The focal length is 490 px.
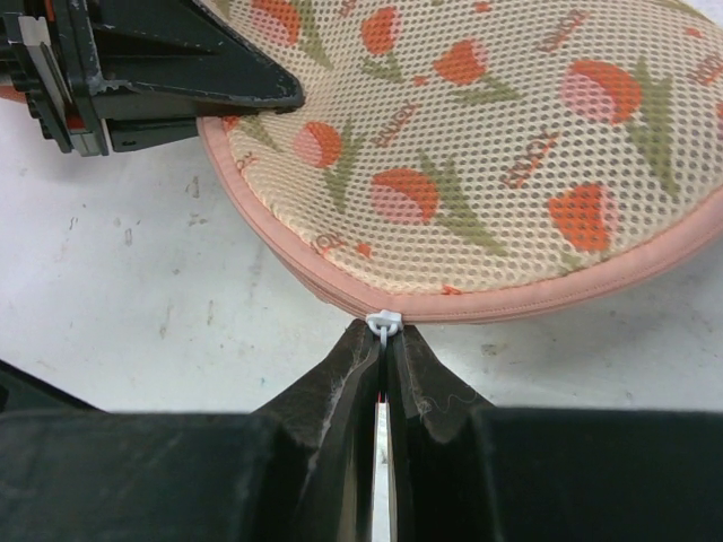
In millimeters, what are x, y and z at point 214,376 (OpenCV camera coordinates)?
(-81, 58, 276)

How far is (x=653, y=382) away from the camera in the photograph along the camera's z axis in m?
0.177

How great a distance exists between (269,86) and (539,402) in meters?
0.170

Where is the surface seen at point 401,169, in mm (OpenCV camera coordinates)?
(14, -34, 167)

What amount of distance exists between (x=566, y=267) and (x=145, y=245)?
0.270m

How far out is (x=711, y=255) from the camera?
174mm

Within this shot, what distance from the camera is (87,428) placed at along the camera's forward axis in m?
0.034

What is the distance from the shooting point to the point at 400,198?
161mm

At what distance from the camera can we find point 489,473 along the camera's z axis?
0.109 feet

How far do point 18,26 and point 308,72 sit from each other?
0.340 ft

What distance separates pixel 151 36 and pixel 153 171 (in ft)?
0.505

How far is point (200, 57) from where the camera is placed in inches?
7.71

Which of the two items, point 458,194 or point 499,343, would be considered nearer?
point 458,194

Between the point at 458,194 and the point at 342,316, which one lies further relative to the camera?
the point at 342,316

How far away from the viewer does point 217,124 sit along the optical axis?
201 mm

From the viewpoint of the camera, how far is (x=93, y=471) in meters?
0.032

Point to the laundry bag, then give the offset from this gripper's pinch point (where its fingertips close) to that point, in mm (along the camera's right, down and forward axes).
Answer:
(504, 169), offset (38, -50, 2)

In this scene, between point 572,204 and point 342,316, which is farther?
point 342,316
